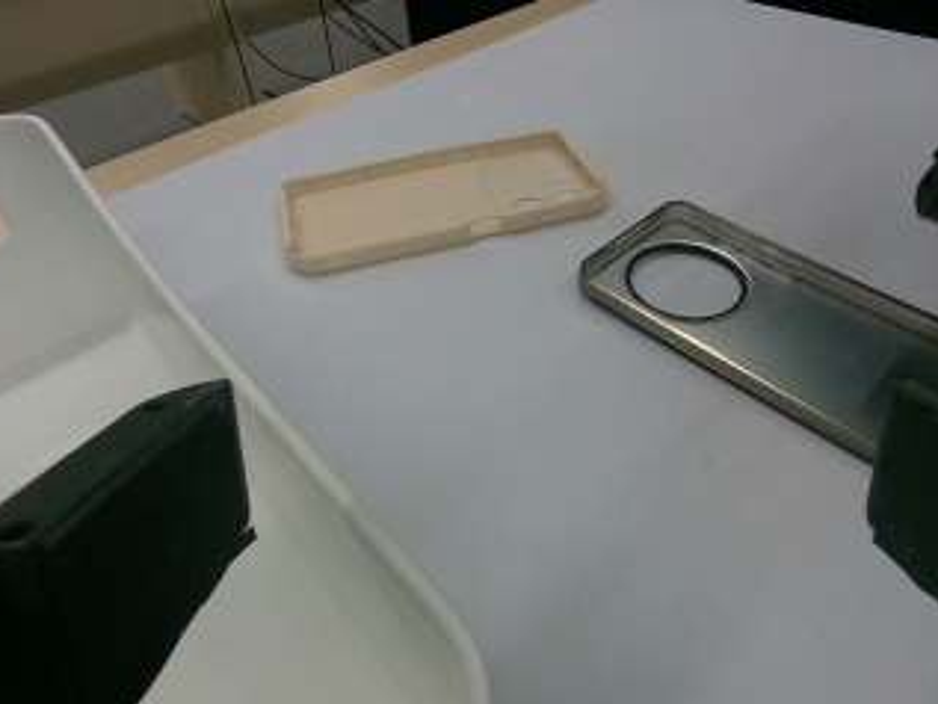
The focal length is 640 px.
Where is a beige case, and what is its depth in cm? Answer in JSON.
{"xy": [430, 199], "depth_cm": 35.4}
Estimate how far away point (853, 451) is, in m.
0.225
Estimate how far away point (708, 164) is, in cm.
37.2
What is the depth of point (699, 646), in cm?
18.0
